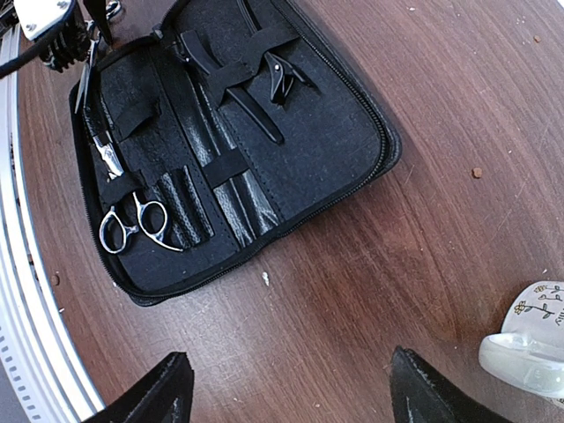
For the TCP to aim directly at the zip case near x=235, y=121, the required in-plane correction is 0.036 m left and 0.064 m up.
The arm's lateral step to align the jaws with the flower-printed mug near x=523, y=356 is 0.123 m right.
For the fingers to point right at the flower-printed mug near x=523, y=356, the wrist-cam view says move down.
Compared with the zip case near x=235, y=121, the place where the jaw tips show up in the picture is lower.
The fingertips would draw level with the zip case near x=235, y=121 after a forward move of 0.139 m.
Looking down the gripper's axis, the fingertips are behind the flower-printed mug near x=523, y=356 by 0.007 m.
